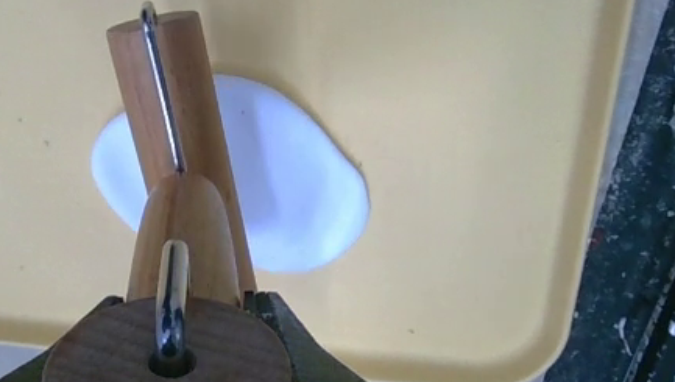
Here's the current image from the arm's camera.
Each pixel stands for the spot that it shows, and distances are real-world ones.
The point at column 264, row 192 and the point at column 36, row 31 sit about 4.4 inches from each other.
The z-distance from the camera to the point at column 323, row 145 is 10.4 inches.
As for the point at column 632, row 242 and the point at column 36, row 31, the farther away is the point at column 632, row 242.
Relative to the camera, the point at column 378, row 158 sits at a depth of 10.6 inches.
